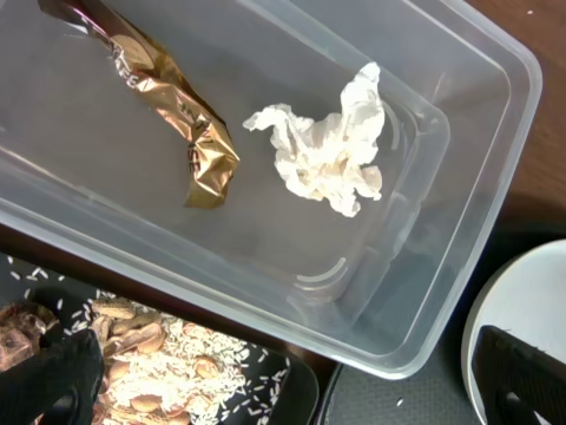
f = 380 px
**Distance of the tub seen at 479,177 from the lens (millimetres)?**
209 millimetres

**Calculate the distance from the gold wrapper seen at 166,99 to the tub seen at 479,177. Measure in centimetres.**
18.8 centimetres

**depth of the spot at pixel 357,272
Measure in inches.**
11.5 inches

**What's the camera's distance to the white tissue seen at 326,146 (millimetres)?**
239 millimetres

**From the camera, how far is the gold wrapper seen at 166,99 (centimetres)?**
23.4 centimetres

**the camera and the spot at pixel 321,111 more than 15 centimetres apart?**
yes

